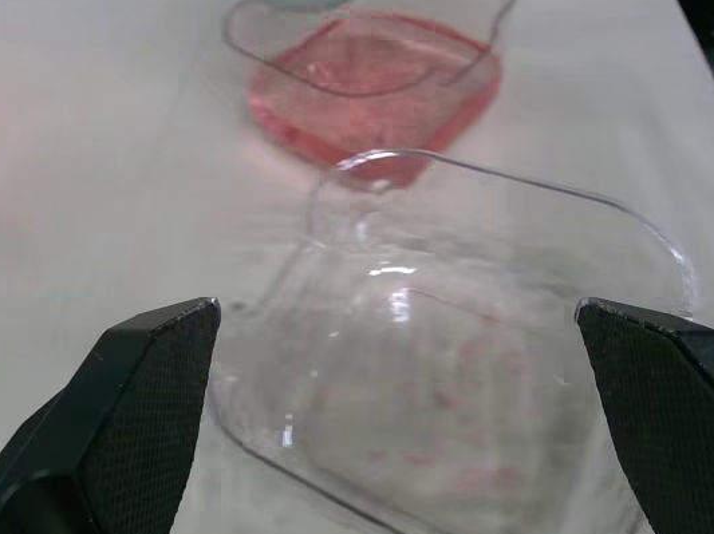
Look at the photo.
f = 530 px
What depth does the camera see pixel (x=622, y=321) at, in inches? 3.5 inches.
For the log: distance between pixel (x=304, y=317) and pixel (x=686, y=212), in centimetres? 22.0 centimetres.
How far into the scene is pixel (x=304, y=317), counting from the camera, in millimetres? 281 millimetres.
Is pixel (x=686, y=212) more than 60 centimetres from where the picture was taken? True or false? False.
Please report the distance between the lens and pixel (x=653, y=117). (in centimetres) 34.5 centimetres.
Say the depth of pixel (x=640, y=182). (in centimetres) 31.1 centimetres.
